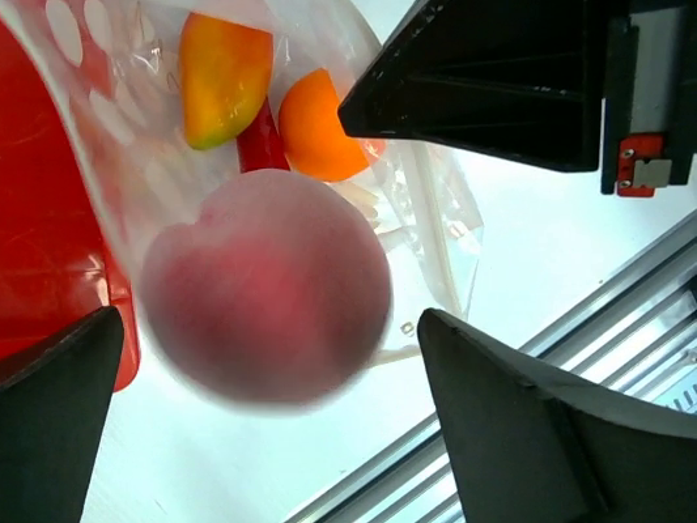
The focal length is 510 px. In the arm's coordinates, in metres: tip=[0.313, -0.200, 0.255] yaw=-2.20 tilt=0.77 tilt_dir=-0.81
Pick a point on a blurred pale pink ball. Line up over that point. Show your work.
Blurred pale pink ball: pixel (266, 288)
Spot straight below the gripper: (271, 315)
Gap right in the picture ~ -0.001 m
Gap up in the picture ~ 0.008 m
Picture right, in the arm's axes = (cos(yaw), sin(yaw)) = (cos(-2.20), sin(-2.20)) = (-0.589, -0.808)
Picture up, in the arm's axes = (-sin(yaw), cos(yaw)) = (0.808, -0.589)
Move = gap right * picture right + gap up * picture up = -0.001 * (-0.589, -0.808) + 0.008 * (0.808, -0.589) = (0.007, -0.004) m
New position = tip + move = (0.313, -0.200) + (0.007, -0.004) = (0.320, -0.204) m
Length of the move = sqrt(0.007**2 + (-0.004)**2) = 0.008 m
Lined up already (within 0.02 m)? 0.008 < 0.02, so yes
